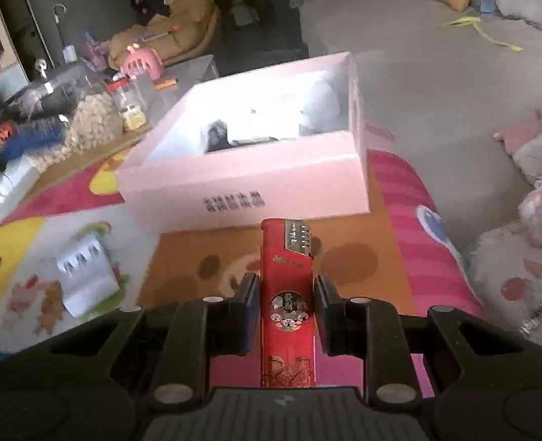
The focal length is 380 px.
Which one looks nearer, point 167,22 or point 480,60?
point 480,60

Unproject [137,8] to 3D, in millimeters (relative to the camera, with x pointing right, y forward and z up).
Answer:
(-961, 2257, 1471)

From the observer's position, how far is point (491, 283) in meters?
0.25

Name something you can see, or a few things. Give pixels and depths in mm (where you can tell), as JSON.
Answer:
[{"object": "small white pack", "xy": [84, 272], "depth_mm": 300}, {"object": "red lighter", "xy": [285, 257], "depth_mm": 126}, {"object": "glass jar", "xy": [92, 120]}, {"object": "grey sofa", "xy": [431, 79], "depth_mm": 596}, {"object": "open pink box", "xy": [244, 176], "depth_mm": 268}, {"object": "colourful mat", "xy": [26, 247], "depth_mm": 384}]

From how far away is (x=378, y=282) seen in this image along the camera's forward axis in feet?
0.72

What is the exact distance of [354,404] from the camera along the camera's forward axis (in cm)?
5.5

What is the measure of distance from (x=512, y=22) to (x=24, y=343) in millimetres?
1173

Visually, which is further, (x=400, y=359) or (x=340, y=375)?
(x=340, y=375)

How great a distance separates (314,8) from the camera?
154.5 cm

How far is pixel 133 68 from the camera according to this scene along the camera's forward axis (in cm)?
127.8

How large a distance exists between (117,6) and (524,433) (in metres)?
4.54

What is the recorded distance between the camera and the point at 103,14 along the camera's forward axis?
3269 mm

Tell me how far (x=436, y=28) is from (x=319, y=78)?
693 millimetres

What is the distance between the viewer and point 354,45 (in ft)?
3.12

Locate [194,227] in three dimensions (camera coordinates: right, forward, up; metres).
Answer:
(-0.064, 0.311, -0.006)

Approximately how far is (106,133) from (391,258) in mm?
768

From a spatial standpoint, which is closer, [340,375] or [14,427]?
[14,427]
